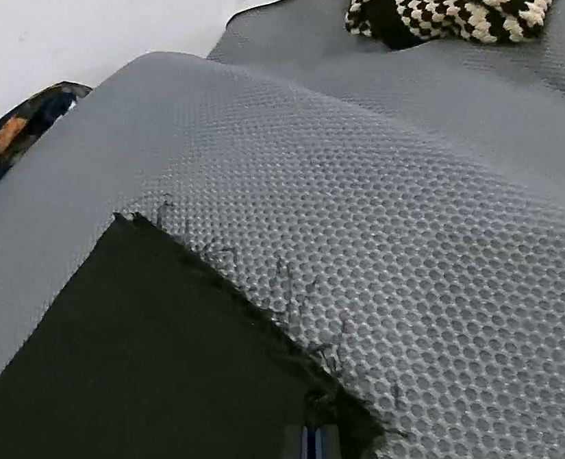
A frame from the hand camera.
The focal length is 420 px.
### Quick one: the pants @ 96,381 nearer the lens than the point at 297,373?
no

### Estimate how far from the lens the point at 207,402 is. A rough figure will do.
Close to 16 cm.

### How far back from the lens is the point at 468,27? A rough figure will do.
Depth: 35 cm.

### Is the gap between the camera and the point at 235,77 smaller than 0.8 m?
yes

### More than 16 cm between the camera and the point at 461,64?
yes

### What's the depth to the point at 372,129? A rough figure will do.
Its depth is about 24 cm.

